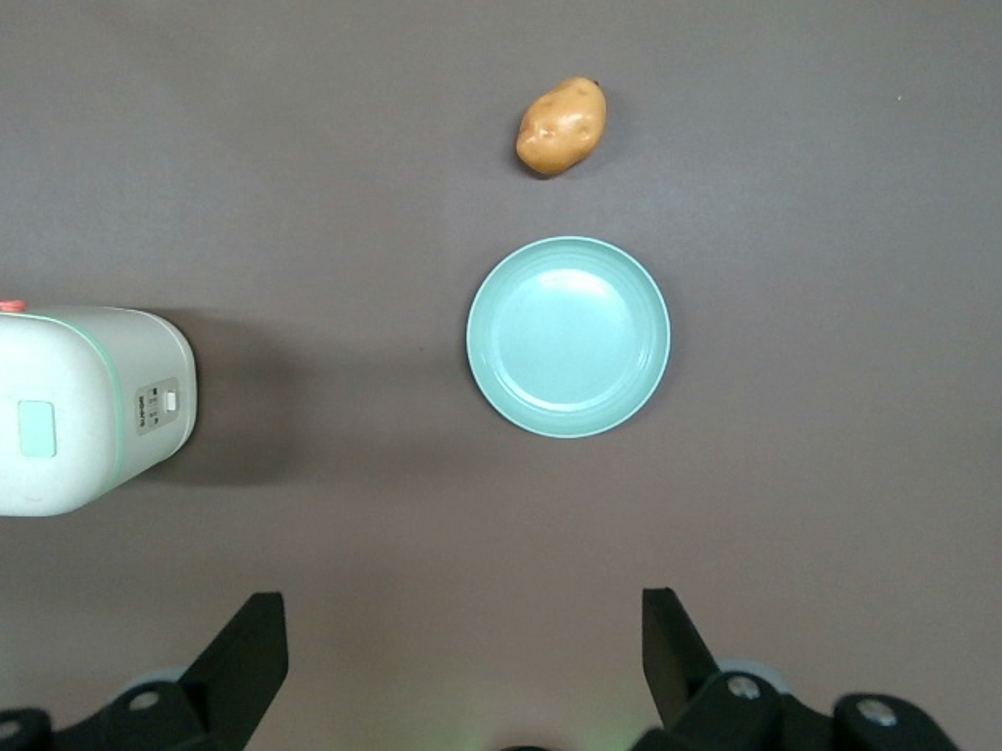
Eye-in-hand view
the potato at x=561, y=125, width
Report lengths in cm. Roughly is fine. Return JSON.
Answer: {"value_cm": 9}
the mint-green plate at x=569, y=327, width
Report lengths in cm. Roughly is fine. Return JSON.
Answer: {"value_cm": 20}
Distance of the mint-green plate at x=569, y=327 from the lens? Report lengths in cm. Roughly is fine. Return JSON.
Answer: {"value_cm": 61}
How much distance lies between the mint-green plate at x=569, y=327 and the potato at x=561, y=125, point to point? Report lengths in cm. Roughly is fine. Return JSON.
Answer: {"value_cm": 19}
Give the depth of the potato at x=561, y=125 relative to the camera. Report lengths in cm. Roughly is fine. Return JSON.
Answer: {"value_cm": 53}
